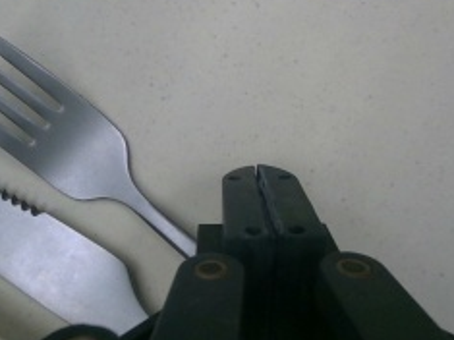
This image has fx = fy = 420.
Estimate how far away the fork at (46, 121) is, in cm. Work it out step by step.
Real size ≈ 2.5 cm
Edge pixels: (19, 158), (71, 89)
Apparent size = √((71 - 19)² + (158 - 89)²) = 86 px
Distance from the camera = focal length × real size / apparent size = 420 × 2.5 / 86 = 12.2 cm
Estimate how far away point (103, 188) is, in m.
0.12
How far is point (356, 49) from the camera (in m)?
0.12
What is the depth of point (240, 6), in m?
0.12
